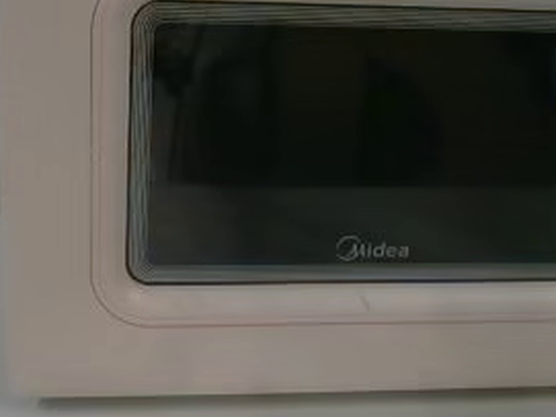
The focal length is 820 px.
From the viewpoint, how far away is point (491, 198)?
0.393m

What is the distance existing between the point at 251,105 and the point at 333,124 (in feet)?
0.124

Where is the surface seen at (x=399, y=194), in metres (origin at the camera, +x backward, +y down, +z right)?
(-0.381, -0.006, 0.054)

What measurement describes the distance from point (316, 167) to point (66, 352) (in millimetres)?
142

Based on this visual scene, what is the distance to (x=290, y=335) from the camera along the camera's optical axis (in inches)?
15.43

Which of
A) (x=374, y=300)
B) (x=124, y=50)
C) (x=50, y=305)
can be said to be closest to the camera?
(x=124, y=50)

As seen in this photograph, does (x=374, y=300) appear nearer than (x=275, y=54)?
No

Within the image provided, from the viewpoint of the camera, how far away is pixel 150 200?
352 millimetres

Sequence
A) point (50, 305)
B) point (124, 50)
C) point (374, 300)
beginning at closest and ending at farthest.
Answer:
point (124, 50), point (50, 305), point (374, 300)

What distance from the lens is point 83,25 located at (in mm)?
309

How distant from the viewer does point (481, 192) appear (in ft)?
1.280

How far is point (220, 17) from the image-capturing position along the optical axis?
325 mm

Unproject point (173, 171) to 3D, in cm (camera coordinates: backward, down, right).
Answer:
(-34.9, -1.6, -4.5)

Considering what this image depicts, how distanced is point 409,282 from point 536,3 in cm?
13.7

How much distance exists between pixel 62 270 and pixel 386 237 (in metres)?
0.150

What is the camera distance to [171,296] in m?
0.370

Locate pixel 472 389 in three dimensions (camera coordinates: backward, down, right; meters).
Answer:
(-0.449, 0.096, 0.102)

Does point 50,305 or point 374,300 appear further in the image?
point 374,300

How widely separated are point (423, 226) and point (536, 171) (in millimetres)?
56

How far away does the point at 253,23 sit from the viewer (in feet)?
1.085

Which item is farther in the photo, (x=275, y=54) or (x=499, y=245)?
(x=499, y=245)

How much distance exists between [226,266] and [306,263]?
0.038m

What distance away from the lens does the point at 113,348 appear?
0.373 meters
